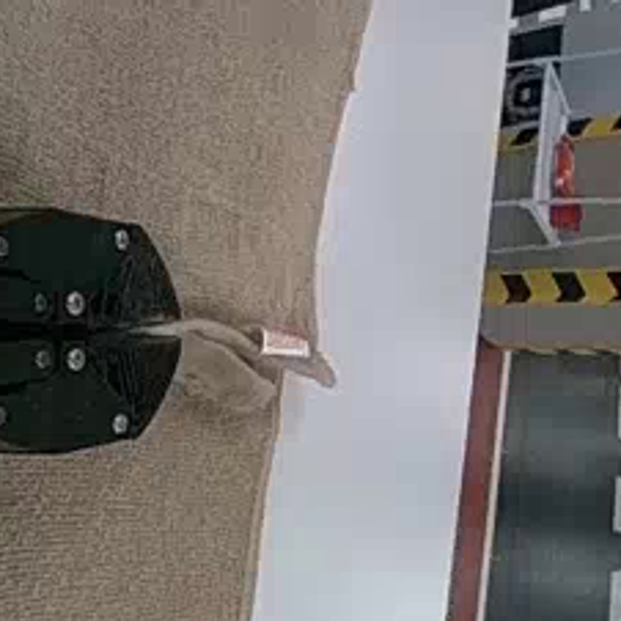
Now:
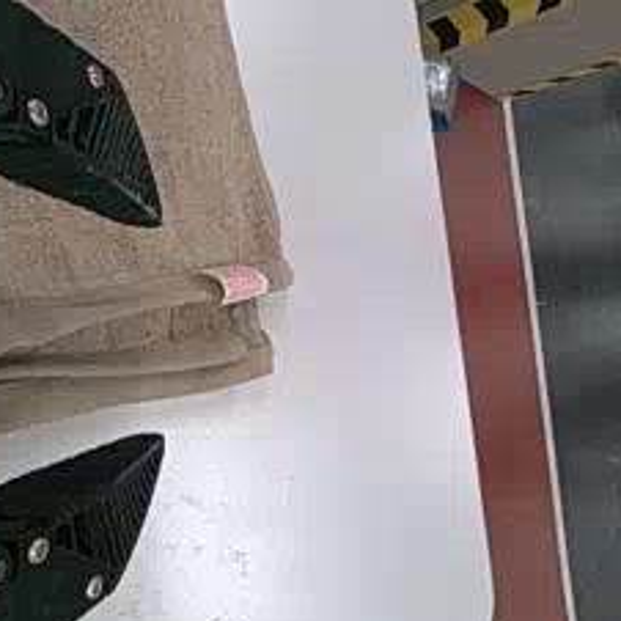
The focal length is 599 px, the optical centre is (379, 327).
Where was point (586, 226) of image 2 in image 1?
[555, 481]
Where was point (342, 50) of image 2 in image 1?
[386, 547]
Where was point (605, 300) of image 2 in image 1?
[559, 561]
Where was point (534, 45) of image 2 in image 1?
[546, 321]
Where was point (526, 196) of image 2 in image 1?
[505, 443]
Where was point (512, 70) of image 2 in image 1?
[520, 333]
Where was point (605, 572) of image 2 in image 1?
out of view
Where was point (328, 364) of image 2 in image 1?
out of view
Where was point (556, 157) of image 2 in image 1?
[541, 409]
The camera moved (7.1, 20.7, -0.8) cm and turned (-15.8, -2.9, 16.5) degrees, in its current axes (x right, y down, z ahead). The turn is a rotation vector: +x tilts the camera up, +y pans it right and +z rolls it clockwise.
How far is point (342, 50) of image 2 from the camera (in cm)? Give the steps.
In image 1: (386, 547)
Lens distortion: small
With the camera's turn undone = (386, 547) rotated by (15.8, 2.9, -16.5) degrees = (451, 361)
Shift in y = 361 − 50 = 311 px
Pixels from centre = 361 − 327 = 34 px
Depth = (focal length × move down − pixels from centre × move ahead) ÷ shift = (599 × 20.7 − 34 × (-0.8)) ÷ 311 = (12399.3 − (-27.2)) ÷ 311 = 12426.5 ÷ 311 = 40.0 cm
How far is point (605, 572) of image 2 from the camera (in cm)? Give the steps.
In image 1: out of view, so can't triangulate
Depth ≈ 356.2 cm
